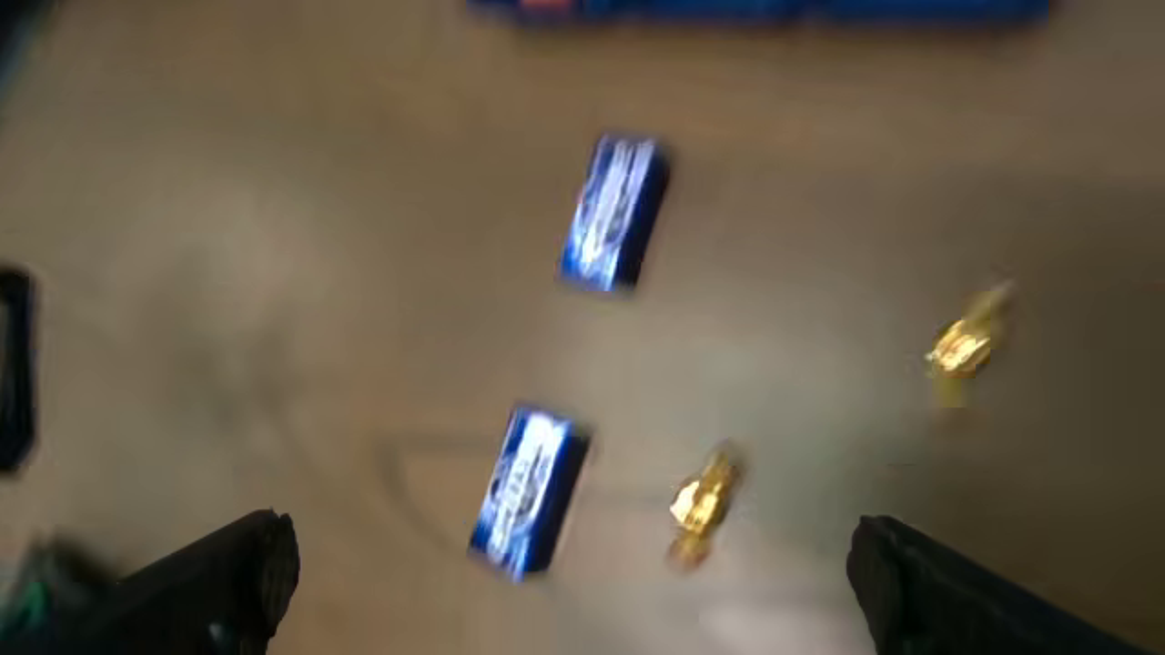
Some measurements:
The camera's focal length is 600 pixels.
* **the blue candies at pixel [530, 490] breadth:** 0.042 m.
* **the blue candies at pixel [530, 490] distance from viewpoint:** 0.284 m.
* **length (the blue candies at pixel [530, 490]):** 0.078 m.
